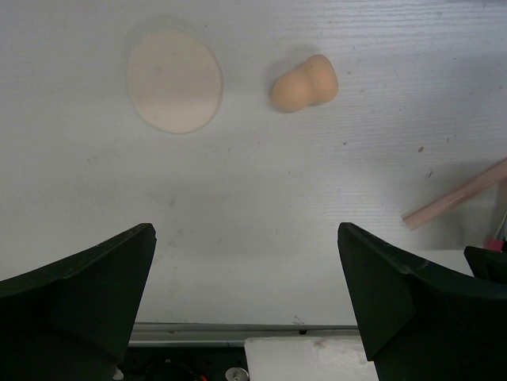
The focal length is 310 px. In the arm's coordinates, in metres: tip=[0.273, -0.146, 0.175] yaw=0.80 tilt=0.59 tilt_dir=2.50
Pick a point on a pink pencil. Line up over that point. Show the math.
Pink pencil: pixel (495, 174)
Where the gripper would land: (264, 161)
Gap right in the picture ~ 0.216 m
Gap up in the picture ~ -0.008 m
Picture right, in the arm's axes = (cos(yaw), sin(yaw)) = (cos(0.80), sin(0.80)) = (0.697, 0.717)
Picture up, in the arm's axes = (-sin(yaw), cos(yaw)) = (-0.717, 0.697)
Move = gap right * picture right + gap up * picture up = 0.216 * (0.697, 0.717) + (-0.008) * (-0.717, 0.697) = (0.156, 0.149) m
New position = tip + move = (0.273, -0.146) + (0.156, 0.149) = (0.429, 0.003) m
Distance to move = sqrt(0.156**2 + 0.149**2) = 0.216 m
Lined up already (within 0.02 m)? 0.216 >= 0.02, so no
